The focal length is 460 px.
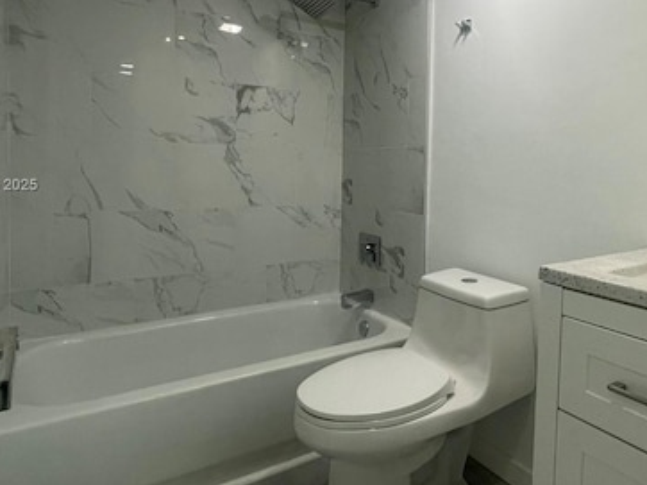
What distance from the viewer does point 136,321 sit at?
7.59 feet

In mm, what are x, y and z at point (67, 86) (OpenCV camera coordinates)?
(-1069, -676, 2040)

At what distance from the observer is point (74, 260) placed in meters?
2.18

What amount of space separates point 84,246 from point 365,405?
1.49m

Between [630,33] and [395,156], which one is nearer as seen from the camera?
[630,33]

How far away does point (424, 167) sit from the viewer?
2018mm

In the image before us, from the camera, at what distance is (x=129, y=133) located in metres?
2.17

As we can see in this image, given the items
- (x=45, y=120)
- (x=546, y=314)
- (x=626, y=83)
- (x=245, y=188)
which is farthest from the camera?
(x=245, y=188)

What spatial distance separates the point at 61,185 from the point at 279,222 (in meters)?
1.00

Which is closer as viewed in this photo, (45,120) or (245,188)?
(45,120)

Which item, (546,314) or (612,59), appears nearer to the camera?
(546,314)

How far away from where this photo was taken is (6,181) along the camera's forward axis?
191cm

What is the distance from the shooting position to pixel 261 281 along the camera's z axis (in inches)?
101

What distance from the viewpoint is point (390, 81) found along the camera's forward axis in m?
2.19

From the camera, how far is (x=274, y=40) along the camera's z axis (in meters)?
2.37

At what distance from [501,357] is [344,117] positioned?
1634 millimetres

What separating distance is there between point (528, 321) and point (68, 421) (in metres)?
1.46

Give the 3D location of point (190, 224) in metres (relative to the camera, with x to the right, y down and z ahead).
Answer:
(-0.63, -0.11, 2.36)

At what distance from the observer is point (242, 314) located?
2.47 m

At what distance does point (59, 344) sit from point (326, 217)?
4.44ft

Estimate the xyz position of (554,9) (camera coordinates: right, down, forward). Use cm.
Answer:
(77, -77, 136)

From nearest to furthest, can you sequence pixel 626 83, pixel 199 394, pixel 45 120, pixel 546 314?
pixel 546 314 → pixel 626 83 → pixel 199 394 → pixel 45 120

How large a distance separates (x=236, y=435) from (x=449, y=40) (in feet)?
5.67
